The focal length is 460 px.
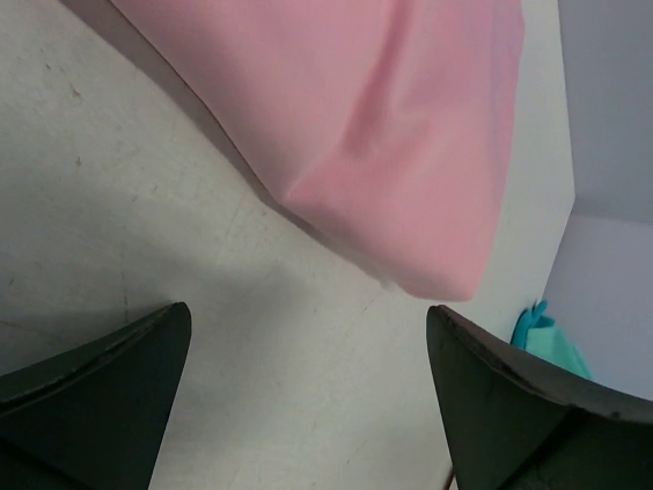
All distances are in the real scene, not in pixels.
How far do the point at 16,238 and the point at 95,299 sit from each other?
0.089ft

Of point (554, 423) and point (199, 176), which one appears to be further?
point (199, 176)

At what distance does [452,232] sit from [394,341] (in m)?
0.105

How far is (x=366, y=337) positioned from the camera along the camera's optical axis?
0.257m

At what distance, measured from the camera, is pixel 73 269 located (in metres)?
0.120

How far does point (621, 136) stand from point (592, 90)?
0.079 m

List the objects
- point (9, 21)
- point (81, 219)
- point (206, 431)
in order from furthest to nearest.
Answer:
1. point (206, 431)
2. point (81, 219)
3. point (9, 21)

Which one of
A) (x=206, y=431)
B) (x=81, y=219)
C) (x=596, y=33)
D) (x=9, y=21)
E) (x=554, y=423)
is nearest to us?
(x=554, y=423)

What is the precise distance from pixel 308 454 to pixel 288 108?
180 mm

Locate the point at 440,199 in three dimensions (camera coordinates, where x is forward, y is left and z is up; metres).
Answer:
(0.193, -0.048, 0.019)

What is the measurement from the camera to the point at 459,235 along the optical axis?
0.210m

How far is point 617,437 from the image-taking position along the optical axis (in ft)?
0.171

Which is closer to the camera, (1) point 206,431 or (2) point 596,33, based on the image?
(1) point 206,431

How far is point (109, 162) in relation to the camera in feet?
0.399

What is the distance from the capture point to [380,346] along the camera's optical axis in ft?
0.895

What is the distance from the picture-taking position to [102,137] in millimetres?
119

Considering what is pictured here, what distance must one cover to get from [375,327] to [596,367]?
0.500 m

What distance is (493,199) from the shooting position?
23.2 cm

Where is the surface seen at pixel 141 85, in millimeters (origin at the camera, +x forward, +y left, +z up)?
(124, 51, 44)

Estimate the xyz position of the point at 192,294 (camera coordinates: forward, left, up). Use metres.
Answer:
(0.154, 0.045, -0.017)

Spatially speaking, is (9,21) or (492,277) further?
(492,277)

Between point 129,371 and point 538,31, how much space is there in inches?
16.06

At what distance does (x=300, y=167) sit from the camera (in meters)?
0.150
